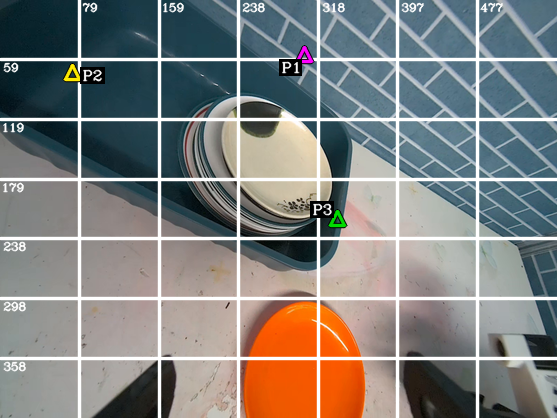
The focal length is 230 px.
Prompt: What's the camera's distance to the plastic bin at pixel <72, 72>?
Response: 28.5 cm.

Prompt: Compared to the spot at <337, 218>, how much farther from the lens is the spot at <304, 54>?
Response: 13.7 cm.

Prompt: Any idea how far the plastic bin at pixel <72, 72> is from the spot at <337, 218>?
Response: 33.9 cm.

